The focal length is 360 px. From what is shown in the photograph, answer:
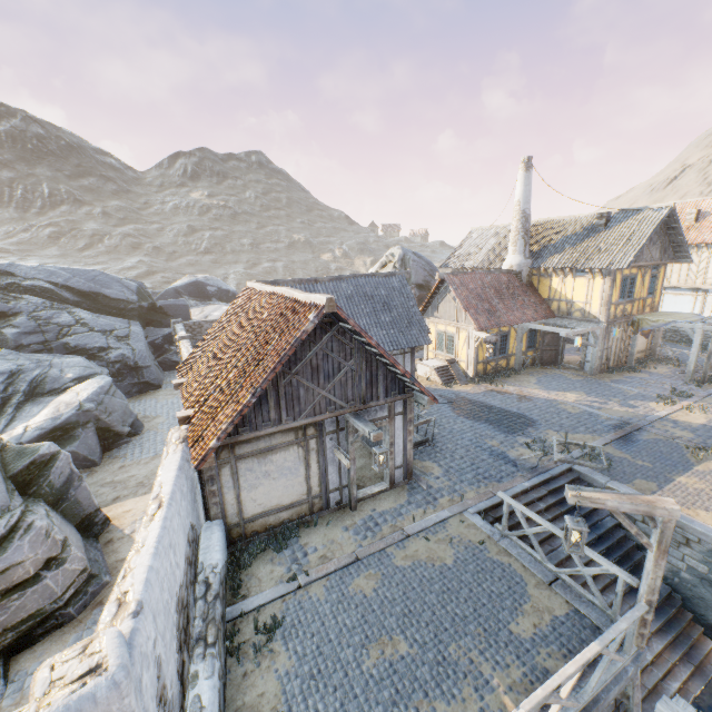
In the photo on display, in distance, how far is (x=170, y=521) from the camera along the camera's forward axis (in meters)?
5.83

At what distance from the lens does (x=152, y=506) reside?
600 cm

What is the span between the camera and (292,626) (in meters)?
6.90

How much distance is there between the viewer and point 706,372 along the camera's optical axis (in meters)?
18.0

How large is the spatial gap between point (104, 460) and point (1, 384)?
4.78 m

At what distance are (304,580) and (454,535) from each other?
383 centimetres

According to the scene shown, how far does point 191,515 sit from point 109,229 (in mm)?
77629

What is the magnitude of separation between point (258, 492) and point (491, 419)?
10.3 metres

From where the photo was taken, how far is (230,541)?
8.73 meters

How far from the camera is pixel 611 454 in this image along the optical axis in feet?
40.5

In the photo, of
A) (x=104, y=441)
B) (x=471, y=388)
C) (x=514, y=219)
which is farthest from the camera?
(x=514, y=219)

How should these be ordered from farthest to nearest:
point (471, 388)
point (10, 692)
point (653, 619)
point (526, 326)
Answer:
1. point (526, 326)
2. point (471, 388)
3. point (653, 619)
4. point (10, 692)

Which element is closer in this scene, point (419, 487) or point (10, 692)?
point (10, 692)

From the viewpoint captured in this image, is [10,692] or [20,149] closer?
[10,692]

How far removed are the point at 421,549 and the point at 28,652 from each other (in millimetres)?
7963

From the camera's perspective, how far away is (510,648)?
640 cm

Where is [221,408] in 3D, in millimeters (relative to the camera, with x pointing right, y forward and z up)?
(-2985, 7926, -1176)

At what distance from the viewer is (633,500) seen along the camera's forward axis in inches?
222

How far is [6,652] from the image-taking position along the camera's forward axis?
653 centimetres

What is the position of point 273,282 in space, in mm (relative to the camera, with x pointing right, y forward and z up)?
(-3399, 14602, 3034)

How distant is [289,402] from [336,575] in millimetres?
4019

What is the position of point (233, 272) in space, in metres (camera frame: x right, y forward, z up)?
(-20.98, 60.75, 14.33)

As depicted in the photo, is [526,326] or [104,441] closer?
[104,441]
